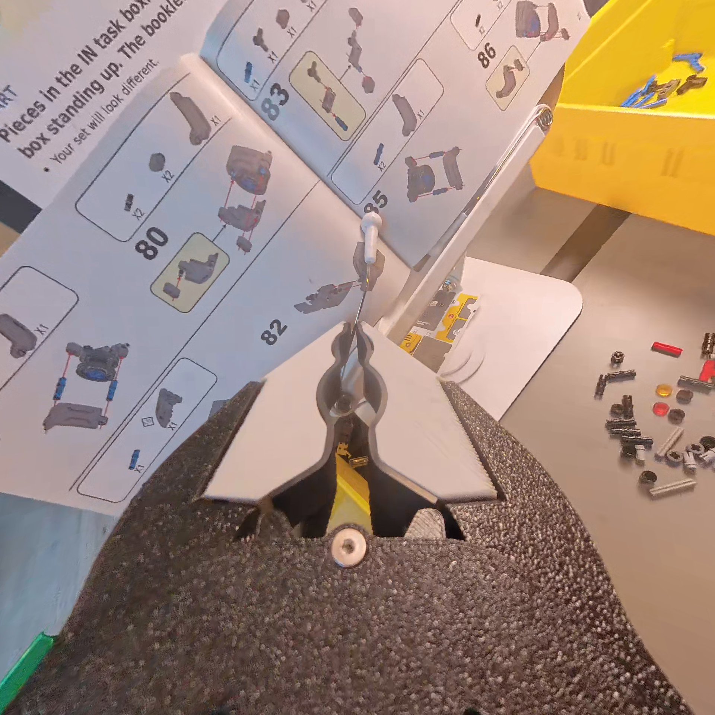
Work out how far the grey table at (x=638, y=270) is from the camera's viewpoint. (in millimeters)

257 millimeters.

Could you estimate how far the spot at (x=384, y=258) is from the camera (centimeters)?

15.1 centimeters.

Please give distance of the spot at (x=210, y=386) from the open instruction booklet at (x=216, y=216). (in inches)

2.8 inches.

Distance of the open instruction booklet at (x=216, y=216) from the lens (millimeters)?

121 millimeters.

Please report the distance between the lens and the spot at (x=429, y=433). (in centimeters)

7.9 centimeters.

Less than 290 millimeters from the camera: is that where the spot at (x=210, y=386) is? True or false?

True.

